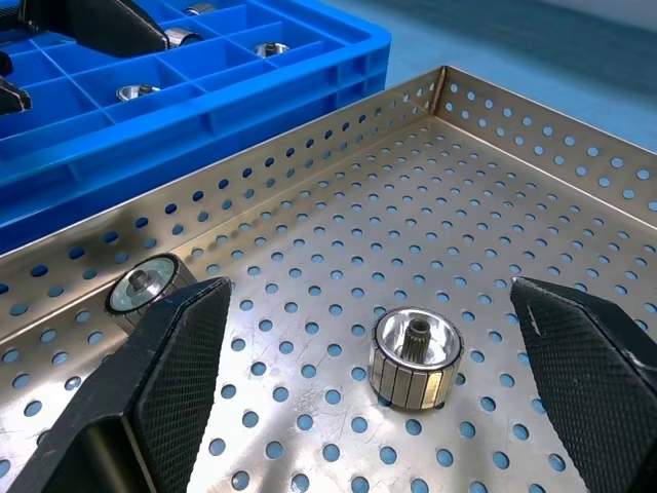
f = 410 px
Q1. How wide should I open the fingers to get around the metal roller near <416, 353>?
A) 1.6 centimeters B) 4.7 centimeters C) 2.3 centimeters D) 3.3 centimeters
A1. D) 3.3 centimeters

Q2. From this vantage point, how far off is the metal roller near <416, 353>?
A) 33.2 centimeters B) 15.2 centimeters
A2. B) 15.2 centimeters

